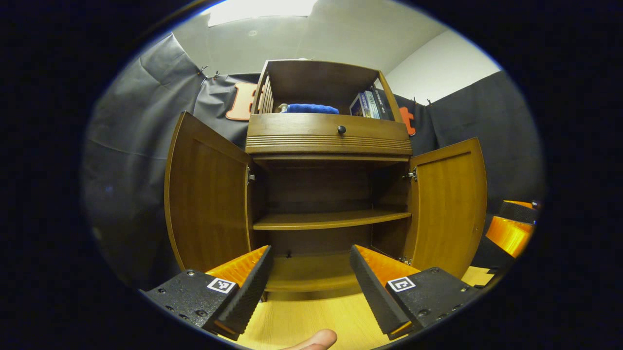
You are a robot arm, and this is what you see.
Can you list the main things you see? Wooden cabinet, open doors, drawer, blue item, books, dark curtains, gripper jaws
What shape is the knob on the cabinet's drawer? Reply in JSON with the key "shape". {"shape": "round"}
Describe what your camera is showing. A brown wooden cabinet stands with both lower doors open and its shelves nearly empty, with a blue item and some books in the top compartment, dark curtains behind it and your two gripper jaws in front.
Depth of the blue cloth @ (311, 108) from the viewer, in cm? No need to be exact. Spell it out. forty-six centimetres
